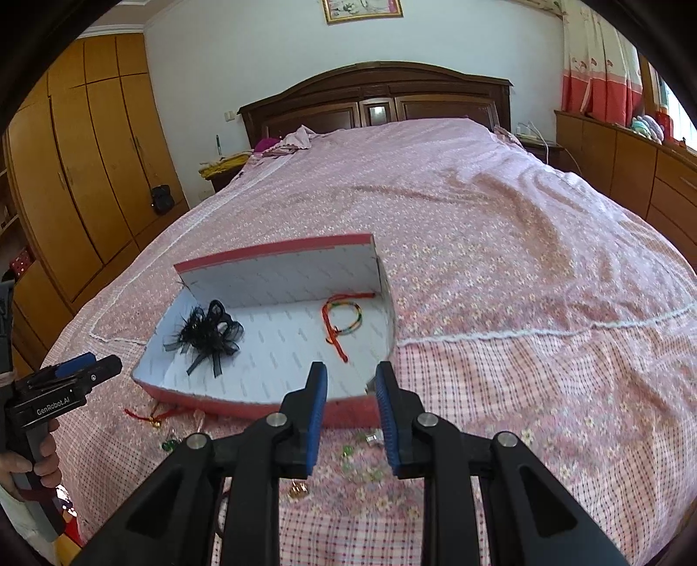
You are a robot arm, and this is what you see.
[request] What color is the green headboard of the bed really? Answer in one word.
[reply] Brown
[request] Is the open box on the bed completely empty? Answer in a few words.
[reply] No, it holds items.
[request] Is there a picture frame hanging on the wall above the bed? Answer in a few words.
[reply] Yes, there is.
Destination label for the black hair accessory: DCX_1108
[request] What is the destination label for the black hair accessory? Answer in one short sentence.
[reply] The destination label is DCX_1108.
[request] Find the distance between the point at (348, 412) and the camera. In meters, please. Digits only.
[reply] 0.179
